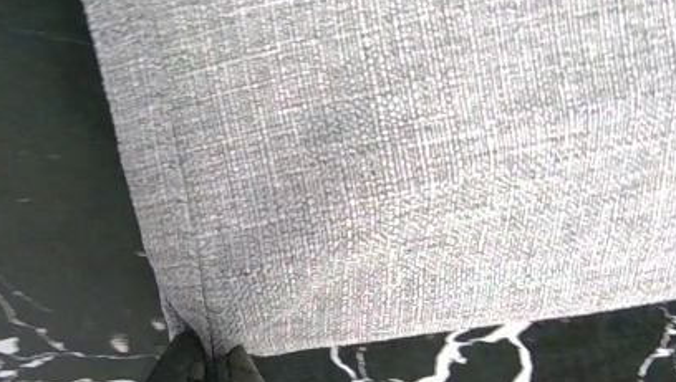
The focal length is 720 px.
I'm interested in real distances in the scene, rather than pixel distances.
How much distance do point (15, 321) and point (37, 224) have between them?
0.030m

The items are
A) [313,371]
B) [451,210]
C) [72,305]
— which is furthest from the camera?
[313,371]

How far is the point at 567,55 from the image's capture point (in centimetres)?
12.9

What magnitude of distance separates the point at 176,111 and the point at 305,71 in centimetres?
2.2

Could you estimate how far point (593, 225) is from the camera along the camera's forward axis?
0.145m

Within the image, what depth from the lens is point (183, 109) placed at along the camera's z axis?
11.7cm

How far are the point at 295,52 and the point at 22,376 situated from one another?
0.368 feet

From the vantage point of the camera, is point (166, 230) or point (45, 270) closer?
point (166, 230)

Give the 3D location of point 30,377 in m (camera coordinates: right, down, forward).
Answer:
(-0.078, 0.047, 0.169)

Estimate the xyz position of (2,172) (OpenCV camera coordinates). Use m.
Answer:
(-0.066, -0.004, 0.134)

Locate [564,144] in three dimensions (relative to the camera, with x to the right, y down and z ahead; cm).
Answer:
(3.9, -0.8, 13.5)

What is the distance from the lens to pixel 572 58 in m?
0.129

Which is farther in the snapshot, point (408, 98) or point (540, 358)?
point (540, 358)

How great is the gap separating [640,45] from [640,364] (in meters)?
0.123

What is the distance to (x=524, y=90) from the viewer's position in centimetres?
12.9

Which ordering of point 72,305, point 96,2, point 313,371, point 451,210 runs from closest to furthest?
point 96,2
point 451,210
point 72,305
point 313,371

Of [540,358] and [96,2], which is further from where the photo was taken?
[540,358]

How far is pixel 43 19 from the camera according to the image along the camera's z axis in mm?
119

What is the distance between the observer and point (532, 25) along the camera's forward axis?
0.126 m

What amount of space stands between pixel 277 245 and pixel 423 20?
46 millimetres

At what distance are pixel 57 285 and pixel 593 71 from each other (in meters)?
0.115

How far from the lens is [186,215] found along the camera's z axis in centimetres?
12.5

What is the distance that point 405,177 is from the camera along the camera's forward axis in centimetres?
13.0
